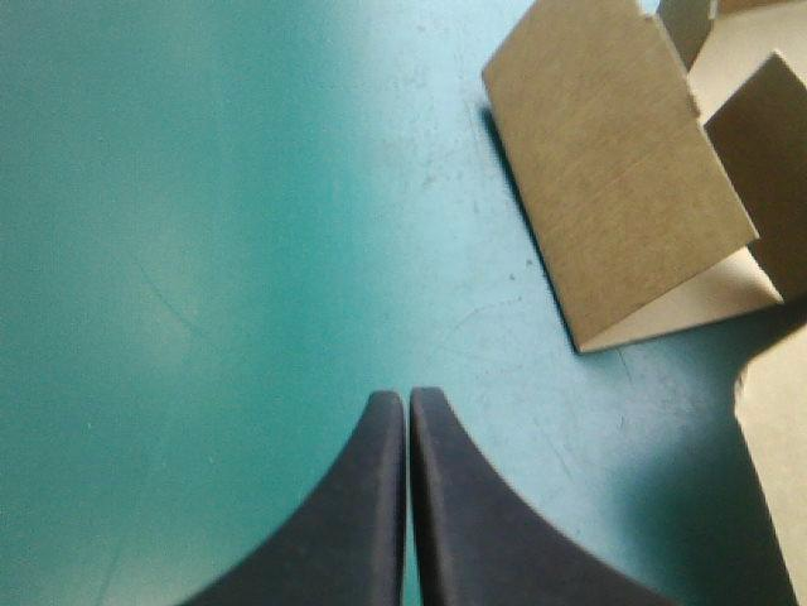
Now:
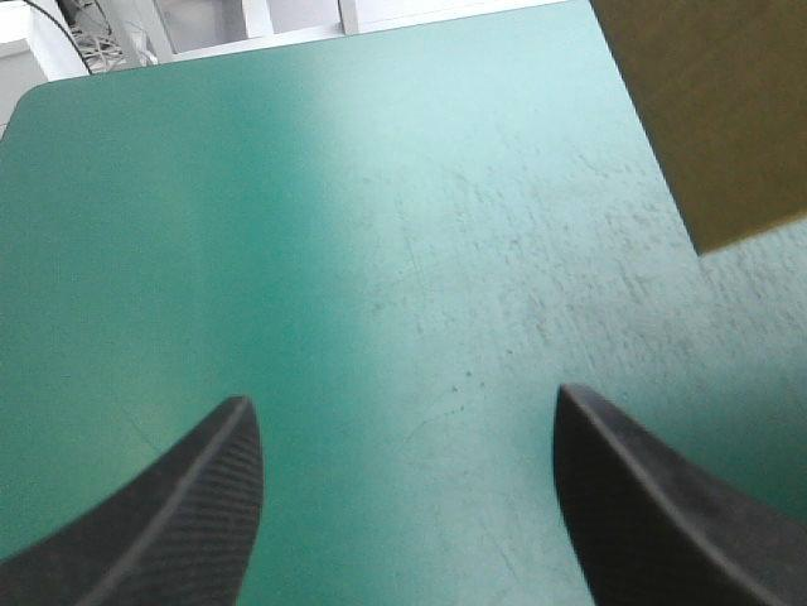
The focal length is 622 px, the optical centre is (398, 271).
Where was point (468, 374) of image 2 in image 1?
[528, 262]
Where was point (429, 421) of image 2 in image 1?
[481, 308]
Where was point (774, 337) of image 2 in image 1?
out of view
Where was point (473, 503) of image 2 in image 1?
[527, 399]
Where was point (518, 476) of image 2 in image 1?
[579, 375]
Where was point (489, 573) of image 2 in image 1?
[542, 474]
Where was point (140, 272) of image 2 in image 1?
[159, 117]
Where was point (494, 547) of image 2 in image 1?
[548, 447]
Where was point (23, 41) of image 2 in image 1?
out of view
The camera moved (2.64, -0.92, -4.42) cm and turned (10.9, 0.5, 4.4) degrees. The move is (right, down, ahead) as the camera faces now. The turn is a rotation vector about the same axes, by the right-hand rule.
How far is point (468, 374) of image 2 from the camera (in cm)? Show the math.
Same point in image 1: (528, 262)
Lens distortion: small
With the camera's turn undone = (528, 262) rotated by (-10.9, -0.5, -4.4) degrees = (528, 371)
Shift in x = 528 - 468 = 60 px
Pixels from centre = 528 - 398 = 130 px
Depth = (focal length × move right - pixels from centre × move ahead) / shift = (622 × 2.64 - 130 × (-4.42)) / 60 = (1642.08 - (-574.6)) / 60 = 2216.68 / 60 = 36.9 cm
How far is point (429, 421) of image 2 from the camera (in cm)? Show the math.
Same point in image 1: (481, 308)
Lens distortion: small
With the camera's turn undone = (481, 308) rotated by (-10.9, -0.5, -4.4) degrees = (485, 423)
Shift in x = 485 - 429 = 56 px
Pixels from centre = 485 - 398 = 87 px
Depth = (focal length × move right - pixels from centre × move ahead) / shift = (622 × 2.64 - 87 × (-4.42)) / 56 = (1642.08 - (-384.54)) / 56 = 2026.62 / 56 = 36.2 cm
